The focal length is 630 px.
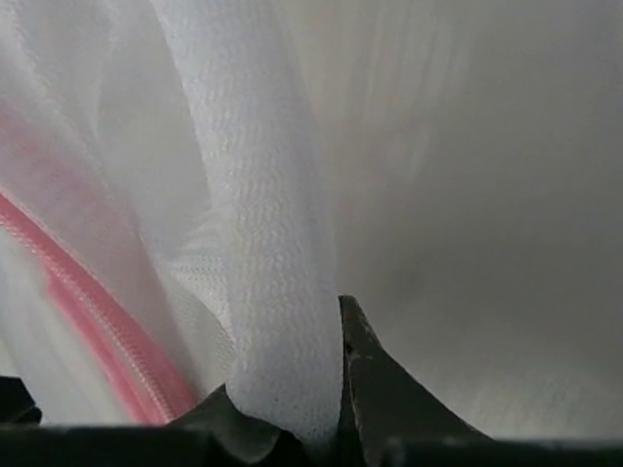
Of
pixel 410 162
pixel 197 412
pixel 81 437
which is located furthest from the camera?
pixel 410 162

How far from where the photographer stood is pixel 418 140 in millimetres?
136

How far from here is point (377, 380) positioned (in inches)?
3.67

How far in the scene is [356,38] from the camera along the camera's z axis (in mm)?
140

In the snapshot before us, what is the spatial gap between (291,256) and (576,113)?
6.0cm

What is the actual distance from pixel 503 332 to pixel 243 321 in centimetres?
6.9

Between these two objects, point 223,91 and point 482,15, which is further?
point 482,15

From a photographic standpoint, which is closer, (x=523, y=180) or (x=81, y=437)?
(x=81, y=437)

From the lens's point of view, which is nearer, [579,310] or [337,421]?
[337,421]

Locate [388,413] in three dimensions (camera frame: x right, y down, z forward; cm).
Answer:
(1.0, 2.3, 8.0)

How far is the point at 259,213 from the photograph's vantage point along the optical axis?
89 millimetres

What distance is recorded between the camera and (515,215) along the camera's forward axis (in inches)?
4.91

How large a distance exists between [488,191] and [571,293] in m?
0.03

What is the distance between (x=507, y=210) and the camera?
12.6 cm

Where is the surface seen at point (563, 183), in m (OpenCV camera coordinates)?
(0.048, -0.009, 0.115)

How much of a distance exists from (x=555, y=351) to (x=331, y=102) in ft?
0.25

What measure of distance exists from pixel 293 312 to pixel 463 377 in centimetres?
7.1

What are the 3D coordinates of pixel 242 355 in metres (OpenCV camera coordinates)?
(-0.010, 0.017, 0.090)

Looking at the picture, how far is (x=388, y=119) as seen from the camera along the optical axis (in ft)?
0.46

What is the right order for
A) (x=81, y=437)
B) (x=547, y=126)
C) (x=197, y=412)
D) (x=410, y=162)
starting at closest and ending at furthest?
(x=81, y=437) → (x=197, y=412) → (x=547, y=126) → (x=410, y=162)

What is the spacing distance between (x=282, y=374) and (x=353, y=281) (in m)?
0.07

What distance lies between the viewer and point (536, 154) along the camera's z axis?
11.8 centimetres

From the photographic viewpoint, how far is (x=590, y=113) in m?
0.11
